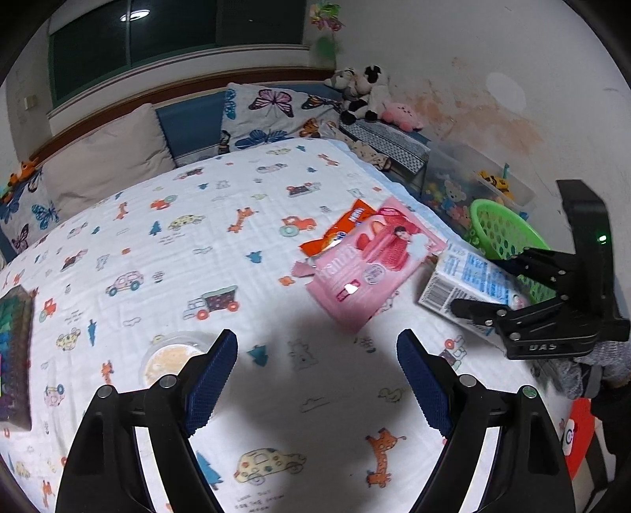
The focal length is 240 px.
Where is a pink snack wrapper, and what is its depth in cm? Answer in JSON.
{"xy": [358, 273], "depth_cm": 19.7}
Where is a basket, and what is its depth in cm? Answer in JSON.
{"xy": [498, 232], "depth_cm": 40.2}
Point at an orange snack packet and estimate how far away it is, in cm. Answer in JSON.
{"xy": [360, 210], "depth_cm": 26.0}
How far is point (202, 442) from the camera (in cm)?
12.9
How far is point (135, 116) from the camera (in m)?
0.627
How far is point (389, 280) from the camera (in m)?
0.194
